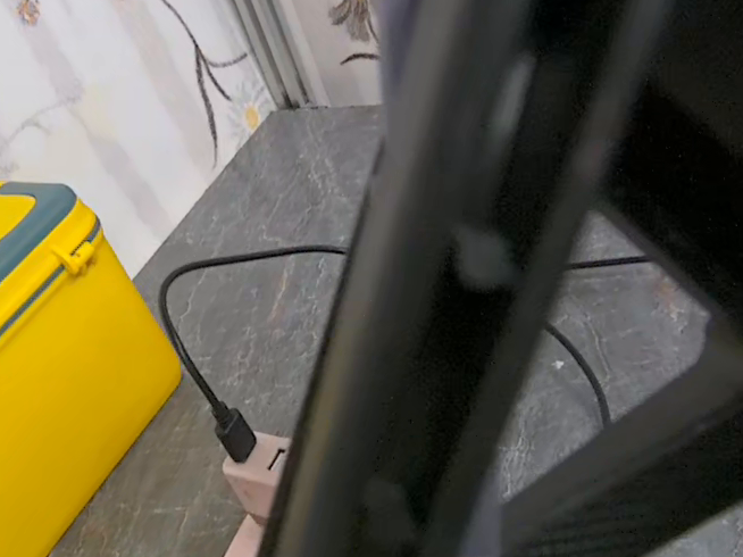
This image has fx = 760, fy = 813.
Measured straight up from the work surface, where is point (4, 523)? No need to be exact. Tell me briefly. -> Its height is 0.04 m.
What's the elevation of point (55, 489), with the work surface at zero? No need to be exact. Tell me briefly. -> Its height is 0.03 m.
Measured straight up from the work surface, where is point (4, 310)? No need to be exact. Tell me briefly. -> Its height is 0.13 m.
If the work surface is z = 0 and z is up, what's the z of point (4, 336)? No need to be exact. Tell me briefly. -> It's 0.12 m up.
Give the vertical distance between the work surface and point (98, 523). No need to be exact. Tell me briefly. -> Its height is 0.00 m.
